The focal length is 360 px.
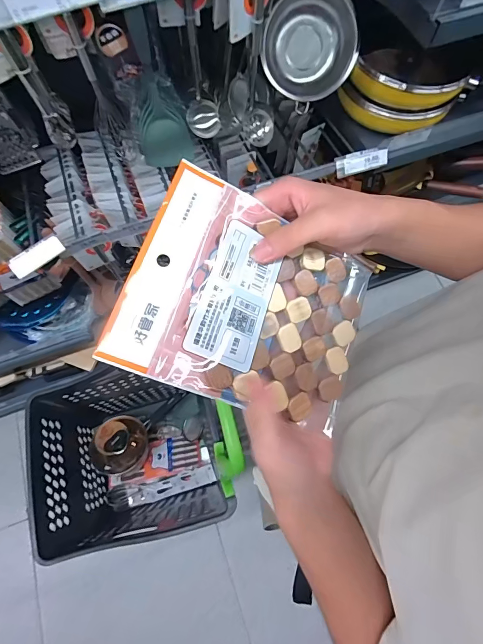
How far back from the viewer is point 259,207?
275mm

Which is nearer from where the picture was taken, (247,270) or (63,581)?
(247,270)

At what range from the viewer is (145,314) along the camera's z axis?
239 millimetres

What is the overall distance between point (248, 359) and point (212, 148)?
2.492 ft

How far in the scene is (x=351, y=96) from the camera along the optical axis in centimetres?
76.8

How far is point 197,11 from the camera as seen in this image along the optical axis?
57.2 centimetres

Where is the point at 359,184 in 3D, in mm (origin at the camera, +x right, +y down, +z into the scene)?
(372, -438, 1100)

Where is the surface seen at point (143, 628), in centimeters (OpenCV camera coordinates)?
(-33.3, 103.1, 127.7)

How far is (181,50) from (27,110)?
1.133 ft

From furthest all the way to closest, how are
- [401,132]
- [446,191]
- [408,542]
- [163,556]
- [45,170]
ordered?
[163,556], [446,191], [45,170], [401,132], [408,542]

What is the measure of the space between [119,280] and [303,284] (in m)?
0.887

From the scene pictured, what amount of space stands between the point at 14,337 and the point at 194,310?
107.3 centimetres

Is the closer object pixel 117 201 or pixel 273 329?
pixel 273 329

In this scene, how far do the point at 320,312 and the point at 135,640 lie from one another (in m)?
1.491

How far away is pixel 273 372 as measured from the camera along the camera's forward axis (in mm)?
272

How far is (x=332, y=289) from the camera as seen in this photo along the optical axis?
303mm

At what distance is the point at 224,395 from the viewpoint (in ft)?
0.826

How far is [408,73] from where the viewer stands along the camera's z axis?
76.3 centimetres

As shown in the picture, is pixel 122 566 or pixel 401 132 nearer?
pixel 401 132

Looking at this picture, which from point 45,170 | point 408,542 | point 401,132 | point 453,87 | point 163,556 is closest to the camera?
point 408,542

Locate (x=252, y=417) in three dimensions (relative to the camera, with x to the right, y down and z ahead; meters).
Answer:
(0.007, 0.065, 0.252)

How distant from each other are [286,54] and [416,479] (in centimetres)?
85.7

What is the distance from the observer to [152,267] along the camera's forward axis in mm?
243
